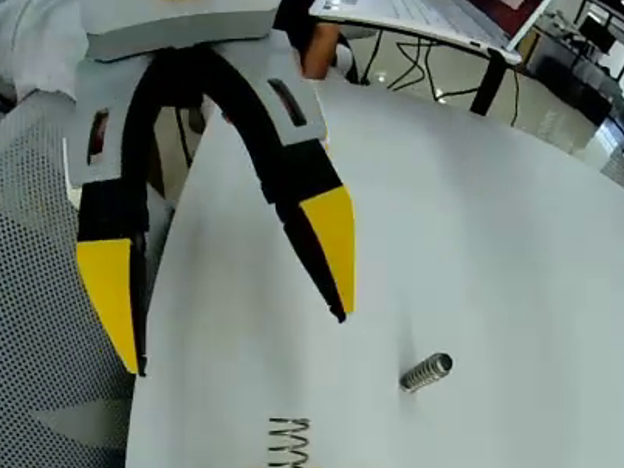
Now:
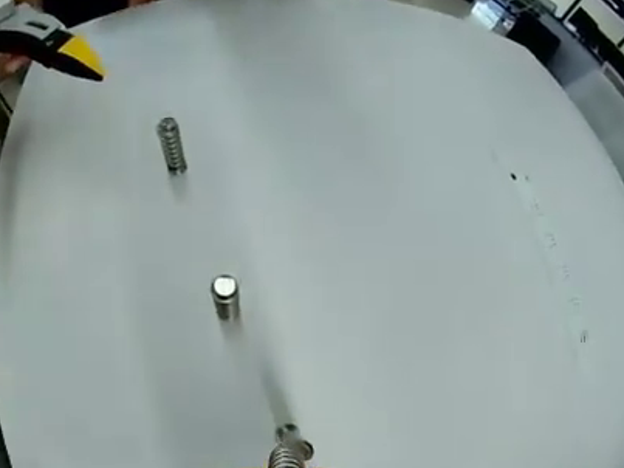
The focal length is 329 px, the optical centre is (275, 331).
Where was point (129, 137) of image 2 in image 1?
[358, 306]
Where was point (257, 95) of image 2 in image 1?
[489, 297]
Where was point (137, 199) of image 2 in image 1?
[360, 407]
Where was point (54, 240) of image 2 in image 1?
[249, 417]
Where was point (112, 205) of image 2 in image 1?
[330, 403]
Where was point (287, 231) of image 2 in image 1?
out of view
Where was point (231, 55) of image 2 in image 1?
[463, 218]
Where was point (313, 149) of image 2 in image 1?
[524, 391]
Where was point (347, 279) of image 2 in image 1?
out of view
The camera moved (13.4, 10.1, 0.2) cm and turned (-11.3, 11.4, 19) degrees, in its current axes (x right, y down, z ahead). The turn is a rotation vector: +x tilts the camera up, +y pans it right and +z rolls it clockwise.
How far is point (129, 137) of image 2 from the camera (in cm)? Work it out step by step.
Same point in image 1: (358, 306)
Lens distortion: too large to triangulate
Depth by eye ≈ 24.5 cm
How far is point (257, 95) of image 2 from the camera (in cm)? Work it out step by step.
Same point in image 1: (489, 297)
Lens distortion: too large to triangulate
Depth by eye ≈ 27.0 cm
